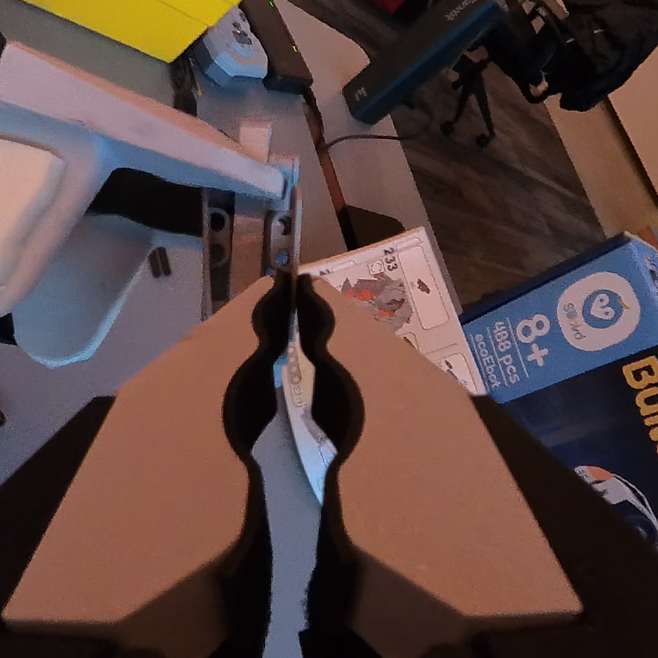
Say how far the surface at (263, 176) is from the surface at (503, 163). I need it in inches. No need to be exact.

142 inches

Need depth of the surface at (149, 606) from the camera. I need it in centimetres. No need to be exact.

6 centimetres

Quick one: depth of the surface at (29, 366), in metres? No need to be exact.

0.30 metres

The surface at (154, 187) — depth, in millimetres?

172 millimetres

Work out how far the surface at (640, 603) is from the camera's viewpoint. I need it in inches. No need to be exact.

3 inches

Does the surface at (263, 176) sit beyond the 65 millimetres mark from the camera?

Yes

